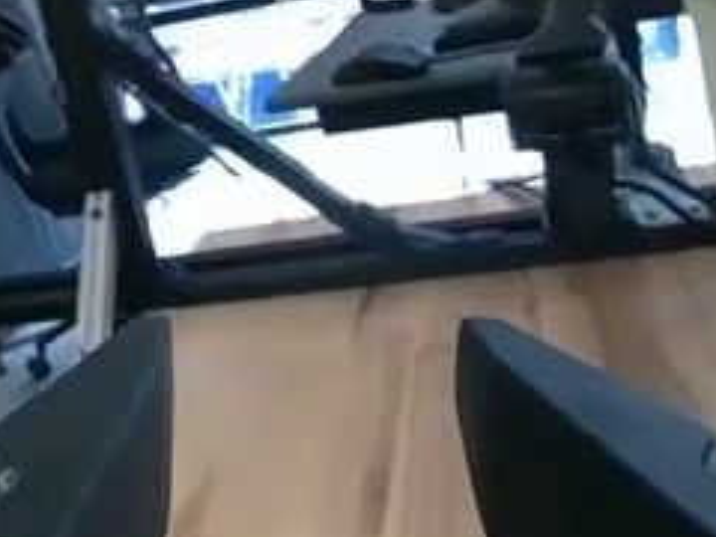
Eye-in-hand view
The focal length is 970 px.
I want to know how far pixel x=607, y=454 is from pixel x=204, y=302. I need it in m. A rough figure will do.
0.76 metres.
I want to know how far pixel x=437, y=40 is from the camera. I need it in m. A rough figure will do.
1.28 metres.
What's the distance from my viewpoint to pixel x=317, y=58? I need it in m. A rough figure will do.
1.41 metres.
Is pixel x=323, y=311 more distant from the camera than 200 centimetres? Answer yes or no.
No.
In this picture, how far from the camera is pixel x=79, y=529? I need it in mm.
64 millimetres.
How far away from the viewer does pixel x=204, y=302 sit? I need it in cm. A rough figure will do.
82 centimetres.
